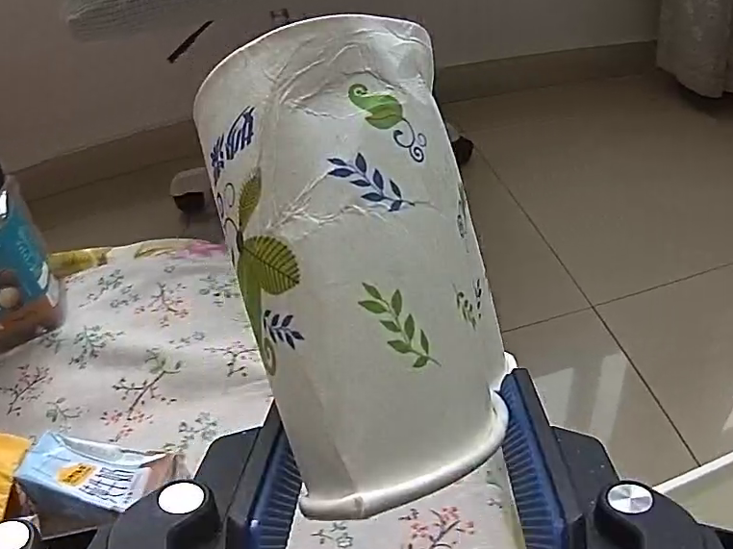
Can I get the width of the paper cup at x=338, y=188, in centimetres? About 4.4 cm, judging by the image.
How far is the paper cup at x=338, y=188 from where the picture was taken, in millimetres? 96 mm or so.
